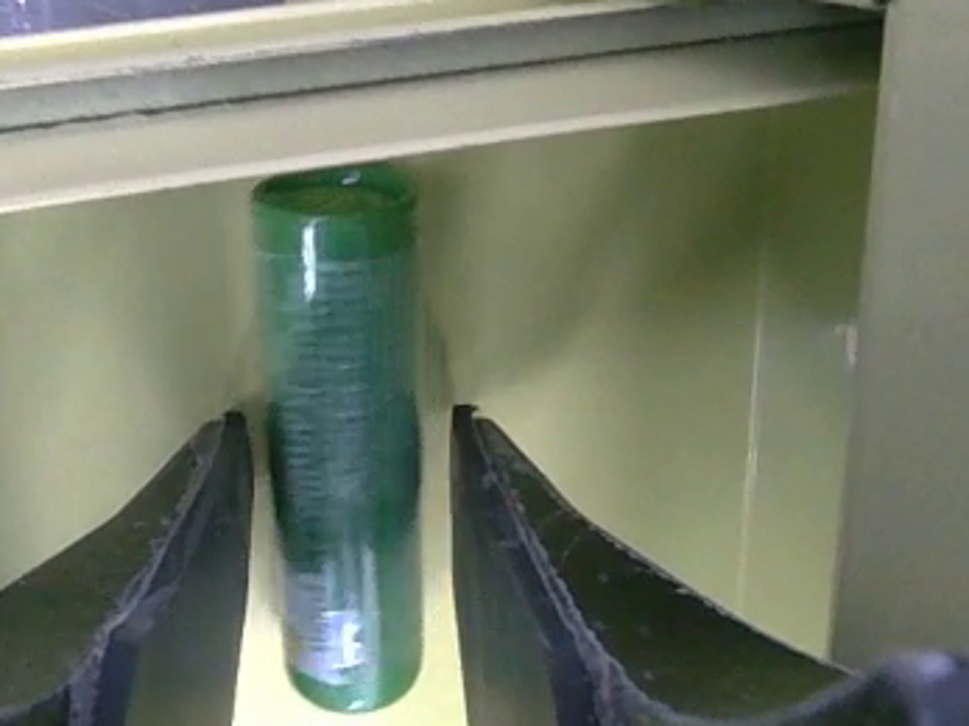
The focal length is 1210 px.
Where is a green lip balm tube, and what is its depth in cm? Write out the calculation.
Pixel: (328, 216)
Edges: (270, 442), (421, 437)
Size in the image = √((421 - 270)² + (442 - 437)²) = 151 px
Physical size ≈ 1.7 cm
Depth = focal length × physical size / size in the image = 1210 × 1.7 / 151 = 13.6 cm
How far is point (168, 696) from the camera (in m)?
0.082
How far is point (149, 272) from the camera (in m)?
0.140
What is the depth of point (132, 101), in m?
0.094
